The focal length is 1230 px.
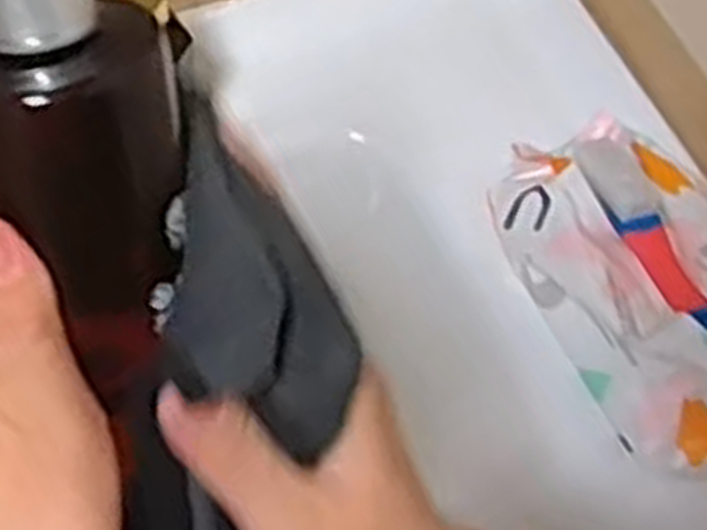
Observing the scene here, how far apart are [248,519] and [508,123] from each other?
53.0cm

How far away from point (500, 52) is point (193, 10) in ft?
0.697

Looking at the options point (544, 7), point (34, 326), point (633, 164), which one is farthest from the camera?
point (544, 7)

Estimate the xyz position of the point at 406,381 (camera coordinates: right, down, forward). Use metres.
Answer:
(0.033, 0.074, 0.791)

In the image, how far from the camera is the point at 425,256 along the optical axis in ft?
2.583

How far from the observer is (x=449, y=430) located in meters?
0.785

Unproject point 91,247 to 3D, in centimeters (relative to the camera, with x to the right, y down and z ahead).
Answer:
(-6.4, -0.4, 29.9)

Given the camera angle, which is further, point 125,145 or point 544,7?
point 544,7

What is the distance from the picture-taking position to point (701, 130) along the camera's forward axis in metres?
0.802

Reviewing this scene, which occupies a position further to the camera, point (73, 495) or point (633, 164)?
point (633, 164)

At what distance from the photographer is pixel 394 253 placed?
0.793m

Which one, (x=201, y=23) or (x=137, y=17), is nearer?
(x=137, y=17)

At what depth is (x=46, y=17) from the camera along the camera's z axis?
28.0cm

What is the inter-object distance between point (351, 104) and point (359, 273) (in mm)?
111

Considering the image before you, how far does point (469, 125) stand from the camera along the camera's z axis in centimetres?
80.7

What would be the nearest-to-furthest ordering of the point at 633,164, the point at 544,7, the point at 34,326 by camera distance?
the point at 34,326 < the point at 633,164 < the point at 544,7

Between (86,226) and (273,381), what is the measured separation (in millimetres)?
61

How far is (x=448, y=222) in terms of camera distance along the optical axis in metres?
0.782

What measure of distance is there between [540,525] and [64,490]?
511 millimetres

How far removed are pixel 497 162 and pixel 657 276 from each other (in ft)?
0.422

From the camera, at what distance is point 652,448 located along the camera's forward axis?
70.3 centimetres

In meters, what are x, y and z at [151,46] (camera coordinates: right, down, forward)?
(-0.050, -0.054, 0.297)

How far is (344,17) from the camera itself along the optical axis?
0.836 metres
